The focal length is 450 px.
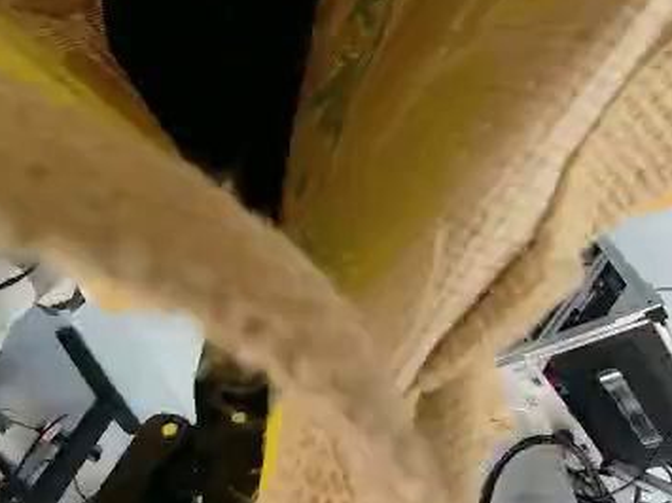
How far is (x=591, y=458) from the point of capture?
32.15 inches

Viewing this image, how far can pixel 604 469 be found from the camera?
82.6 cm

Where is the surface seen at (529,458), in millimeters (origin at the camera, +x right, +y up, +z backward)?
(280, -306, -729)

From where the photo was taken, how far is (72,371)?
1.637 meters

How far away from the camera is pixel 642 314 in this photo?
2.242ft

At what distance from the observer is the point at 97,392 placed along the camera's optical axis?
161.9 centimetres

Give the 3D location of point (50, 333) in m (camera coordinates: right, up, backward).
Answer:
(-1.061, -0.309, -1.554)

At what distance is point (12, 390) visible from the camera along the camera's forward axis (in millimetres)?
1763

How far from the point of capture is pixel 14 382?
173.5cm

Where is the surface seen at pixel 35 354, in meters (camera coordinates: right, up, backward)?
(-1.172, -0.406, -1.624)

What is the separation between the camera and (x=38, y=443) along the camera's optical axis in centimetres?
188.4

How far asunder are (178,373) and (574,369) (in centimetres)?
126.6

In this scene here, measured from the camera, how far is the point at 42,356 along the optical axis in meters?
1.622
